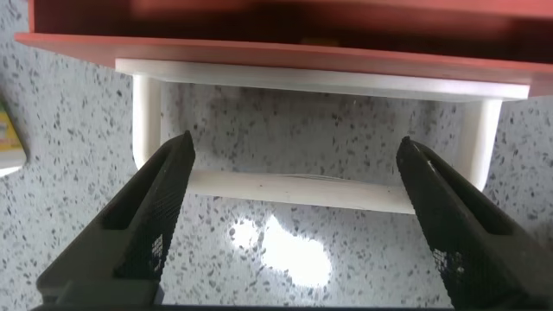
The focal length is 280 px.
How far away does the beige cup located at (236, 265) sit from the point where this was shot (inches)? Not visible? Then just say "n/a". n/a
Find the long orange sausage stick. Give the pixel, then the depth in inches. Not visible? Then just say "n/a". n/a
